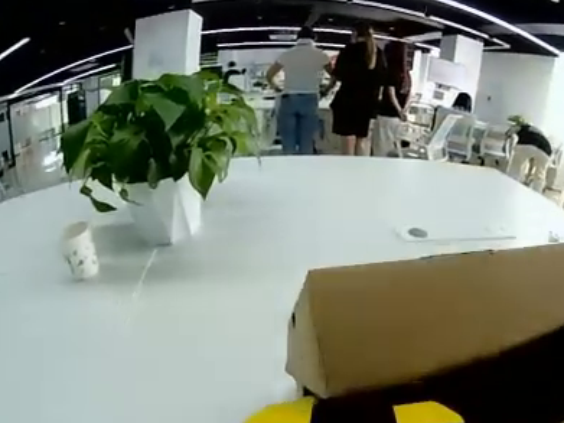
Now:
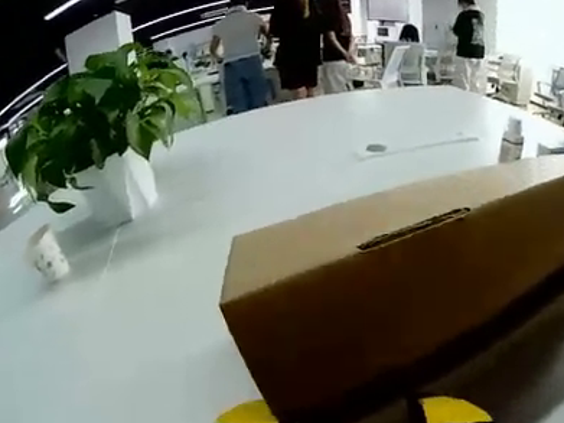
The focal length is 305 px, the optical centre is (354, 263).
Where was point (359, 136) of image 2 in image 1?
[402, 210]
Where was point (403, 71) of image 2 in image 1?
[450, 139]
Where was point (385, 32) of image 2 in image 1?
[441, 96]
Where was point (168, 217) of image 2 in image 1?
[209, 250]
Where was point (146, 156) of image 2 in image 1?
[203, 194]
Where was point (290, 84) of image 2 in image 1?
[342, 130]
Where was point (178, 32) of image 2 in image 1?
[244, 46]
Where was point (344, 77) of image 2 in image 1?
[393, 134]
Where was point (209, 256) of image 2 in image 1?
[248, 311]
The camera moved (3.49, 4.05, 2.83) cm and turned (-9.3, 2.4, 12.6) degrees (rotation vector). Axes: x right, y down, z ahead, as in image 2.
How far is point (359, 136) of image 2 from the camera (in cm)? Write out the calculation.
In image 1: (402, 210)
Lens distortion: too large to triangulate
Depth by eye ≈ 60.4 cm
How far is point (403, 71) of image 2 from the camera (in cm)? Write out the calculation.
In image 1: (450, 139)
Lens distortion: too large to triangulate
Depth by eye ≈ 277.6 cm
